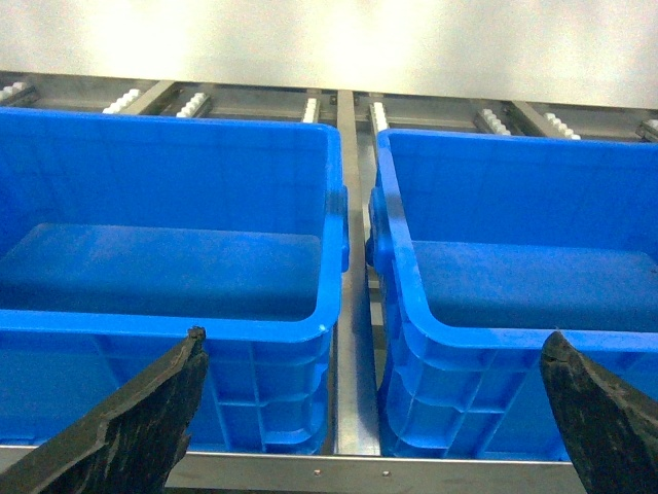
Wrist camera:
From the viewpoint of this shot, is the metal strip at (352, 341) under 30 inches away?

yes

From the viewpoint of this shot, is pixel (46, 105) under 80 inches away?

yes

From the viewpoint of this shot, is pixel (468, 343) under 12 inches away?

yes

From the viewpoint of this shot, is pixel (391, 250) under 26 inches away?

yes

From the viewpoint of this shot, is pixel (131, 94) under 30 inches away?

no

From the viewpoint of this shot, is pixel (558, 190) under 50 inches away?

yes

